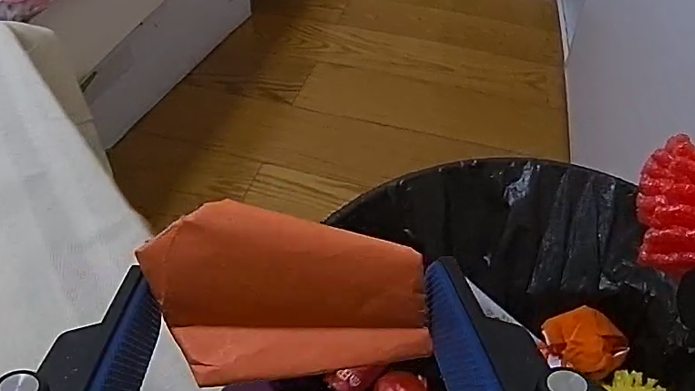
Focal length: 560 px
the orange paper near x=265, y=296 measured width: 0.033 metres.
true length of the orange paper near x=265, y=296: 0.054 metres.
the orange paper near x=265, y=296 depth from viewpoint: 0.108 metres.
